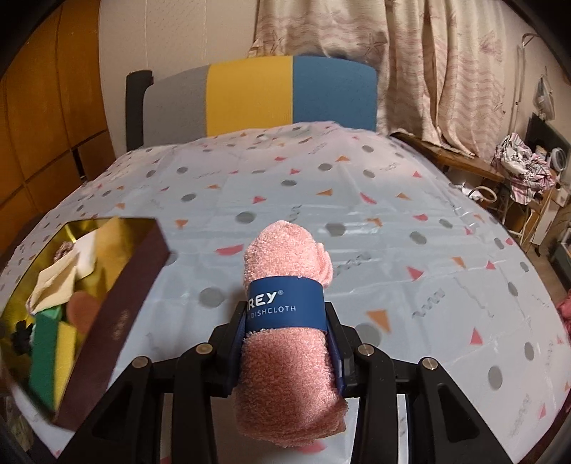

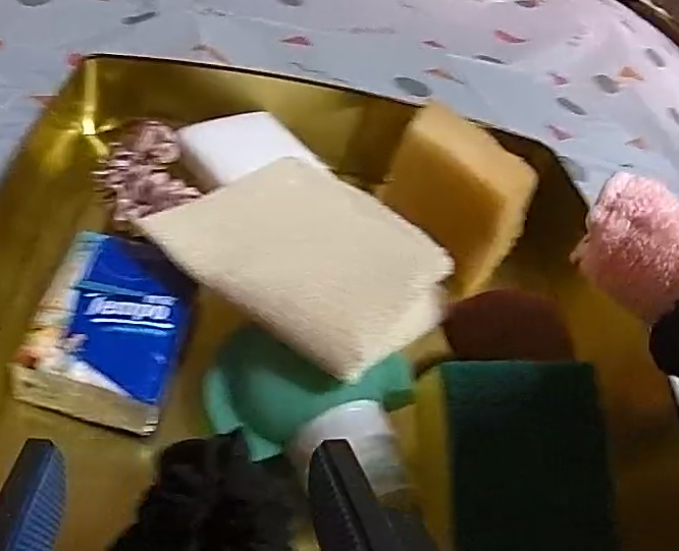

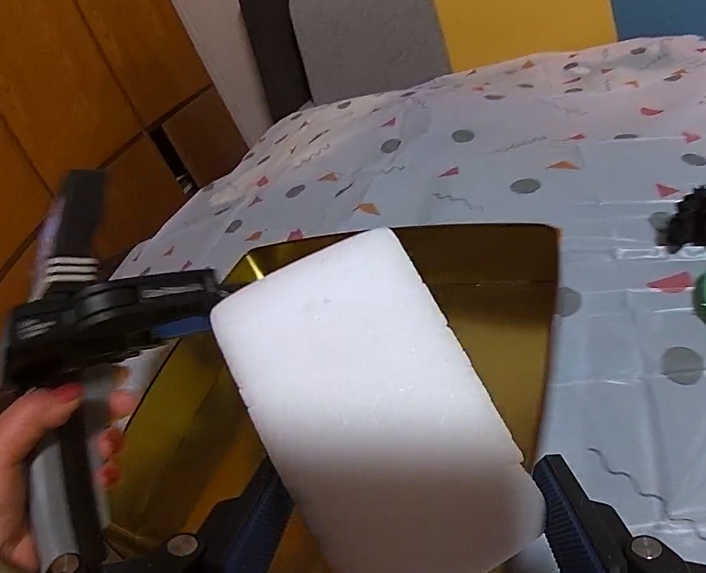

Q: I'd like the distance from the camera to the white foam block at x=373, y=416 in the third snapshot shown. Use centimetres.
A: Approximately 10.0 cm
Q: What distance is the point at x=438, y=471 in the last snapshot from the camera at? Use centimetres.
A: Approximately 9.3 cm
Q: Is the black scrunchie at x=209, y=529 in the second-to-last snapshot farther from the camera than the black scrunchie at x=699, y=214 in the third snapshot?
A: No
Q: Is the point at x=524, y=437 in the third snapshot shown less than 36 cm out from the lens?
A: Yes
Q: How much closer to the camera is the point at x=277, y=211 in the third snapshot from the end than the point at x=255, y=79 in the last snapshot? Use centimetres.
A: 104.4 cm
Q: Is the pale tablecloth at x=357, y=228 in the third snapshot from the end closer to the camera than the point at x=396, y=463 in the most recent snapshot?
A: No
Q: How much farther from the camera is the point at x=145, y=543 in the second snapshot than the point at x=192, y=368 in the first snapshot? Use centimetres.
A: 9.0 cm
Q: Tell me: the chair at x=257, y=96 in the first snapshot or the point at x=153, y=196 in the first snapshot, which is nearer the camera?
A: The point at x=153, y=196 in the first snapshot
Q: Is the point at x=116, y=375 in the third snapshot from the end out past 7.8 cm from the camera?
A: Yes
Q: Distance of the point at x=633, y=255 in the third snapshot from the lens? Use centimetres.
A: Approximately 28.1 cm
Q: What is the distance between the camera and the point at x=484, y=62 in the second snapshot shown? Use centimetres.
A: Approximately 59.6 cm
